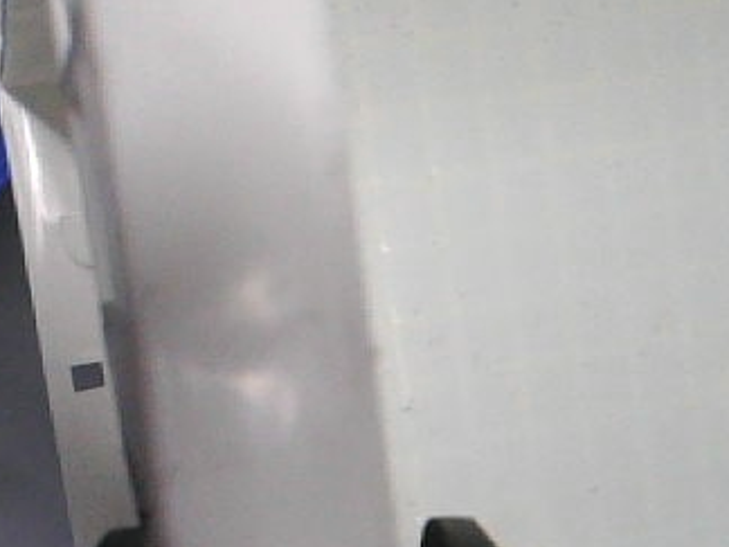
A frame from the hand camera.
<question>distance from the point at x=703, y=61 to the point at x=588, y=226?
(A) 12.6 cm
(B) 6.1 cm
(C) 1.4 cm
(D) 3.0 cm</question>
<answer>(B)</answer>
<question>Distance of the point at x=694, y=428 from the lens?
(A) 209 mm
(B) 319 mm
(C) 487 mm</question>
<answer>(B)</answer>
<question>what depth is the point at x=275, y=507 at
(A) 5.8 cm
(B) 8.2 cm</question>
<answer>(B)</answer>
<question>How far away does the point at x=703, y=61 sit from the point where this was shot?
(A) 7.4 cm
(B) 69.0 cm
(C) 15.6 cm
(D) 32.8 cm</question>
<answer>(D)</answer>
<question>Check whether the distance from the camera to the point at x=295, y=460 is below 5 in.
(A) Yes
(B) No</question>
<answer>(A)</answer>
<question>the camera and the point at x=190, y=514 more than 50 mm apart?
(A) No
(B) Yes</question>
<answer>(B)</answer>
